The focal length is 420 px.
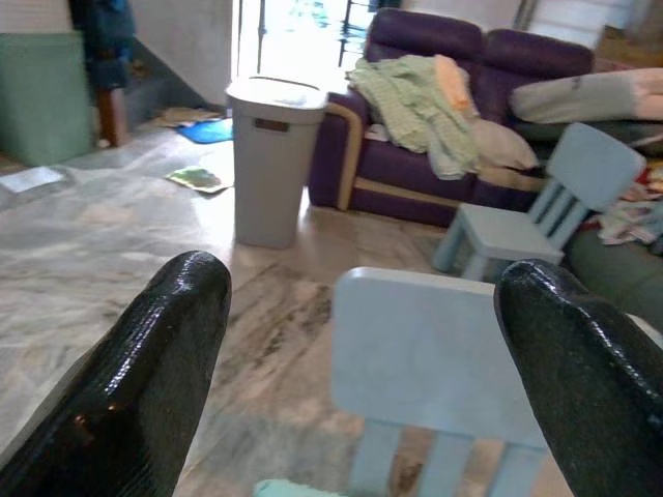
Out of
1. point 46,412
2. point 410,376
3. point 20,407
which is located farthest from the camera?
point 20,407

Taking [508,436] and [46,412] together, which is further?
[508,436]

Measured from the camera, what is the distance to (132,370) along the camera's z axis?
0.200 ft

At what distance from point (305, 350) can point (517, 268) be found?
113.1cm

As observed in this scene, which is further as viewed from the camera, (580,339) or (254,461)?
(254,461)

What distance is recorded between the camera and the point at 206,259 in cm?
9.5

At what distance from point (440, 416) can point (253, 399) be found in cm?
64.7

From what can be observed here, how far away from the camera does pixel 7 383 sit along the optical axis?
954mm

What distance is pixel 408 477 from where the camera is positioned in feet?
3.05

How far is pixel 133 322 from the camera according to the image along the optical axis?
0.226 ft

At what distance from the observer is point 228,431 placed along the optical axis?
96.1 cm

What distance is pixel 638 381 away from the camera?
0.06m

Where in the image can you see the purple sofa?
(414, 171)

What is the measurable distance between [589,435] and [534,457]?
55.2cm

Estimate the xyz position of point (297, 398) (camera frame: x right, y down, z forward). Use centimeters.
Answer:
(-9.8, 36.9, 105.9)

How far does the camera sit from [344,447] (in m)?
0.97

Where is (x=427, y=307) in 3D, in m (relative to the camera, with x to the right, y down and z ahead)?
(0.096, 0.059, 0.446)

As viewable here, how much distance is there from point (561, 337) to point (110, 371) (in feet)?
0.24
